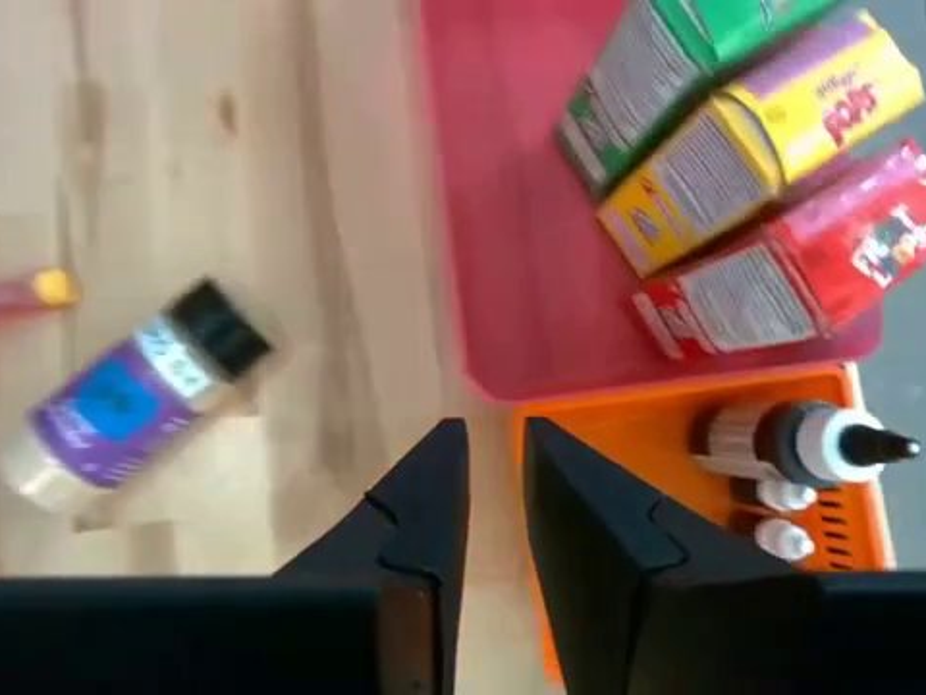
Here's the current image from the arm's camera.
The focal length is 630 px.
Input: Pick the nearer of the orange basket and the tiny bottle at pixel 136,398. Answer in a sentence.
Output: Of the orange basket and the tiny bottle at pixel 136,398, nearest the camera position is the tiny bottle.
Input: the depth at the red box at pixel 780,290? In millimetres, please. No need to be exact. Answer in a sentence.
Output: In camera coordinates, the red box at pixel 780,290 has a depth of 213 mm.
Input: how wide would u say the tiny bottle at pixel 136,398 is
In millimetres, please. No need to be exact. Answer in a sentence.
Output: The real-world width of the tiny bottle at pixel 136,398 is close to 44 mm.
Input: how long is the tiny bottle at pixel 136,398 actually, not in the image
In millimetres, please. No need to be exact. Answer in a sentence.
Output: Judging from the image, the tiny bottle at pixel 136,398 is about 109 mm long.
